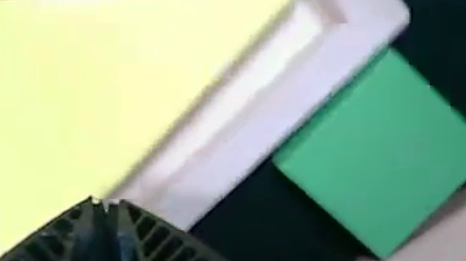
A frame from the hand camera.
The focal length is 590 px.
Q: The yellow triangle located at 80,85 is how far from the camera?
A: About 13.8 cm from the camera.
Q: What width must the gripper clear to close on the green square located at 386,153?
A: About 3.7 cm, judging by the image.
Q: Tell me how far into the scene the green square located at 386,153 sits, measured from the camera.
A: Roughly 13.8 cm from the viewpoint.
